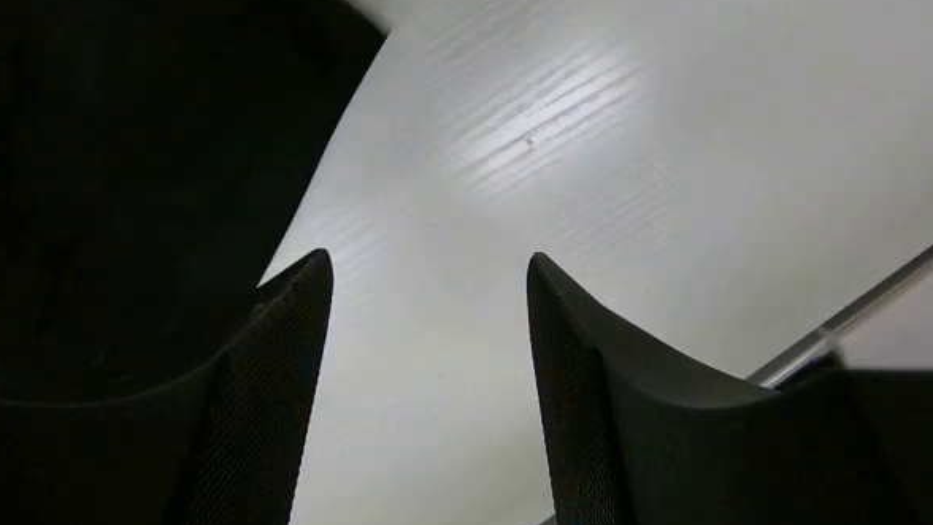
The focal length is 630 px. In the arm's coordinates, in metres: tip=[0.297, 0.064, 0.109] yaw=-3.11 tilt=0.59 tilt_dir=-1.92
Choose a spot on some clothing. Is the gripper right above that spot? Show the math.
Clothing: at (89, 129)
Going straight down, the gripper lands at: (375, 155)
Gap right in the image ≈ -0.098 m
Gap up in the image ≈ 0.017 m
Image right, in the arm's axes = (cos(yaw), sin(yaw)) = (cos(-3.11), sin(-3.11)) = (-1.000, -0.032)
Image up, in the arm's axes = (-sin(yaw), cos(yaw)) = (0.032, -1.000)
Move = gap right × image right + gap up × image up = -0.098 × (-1.000, -0.032) + 0.017 × (0.032, -1.000) = (0.099, -0.014) m
Goal = tip + move = (0.297, 0.064) + (0.099, -0.014) = (0.396, 0.050) m
Distance to move = √(0.099² + (-0.014)²) = 0.100 m
Lined up (within 0.02 m)? 0.100 ≥ 0.02, so no
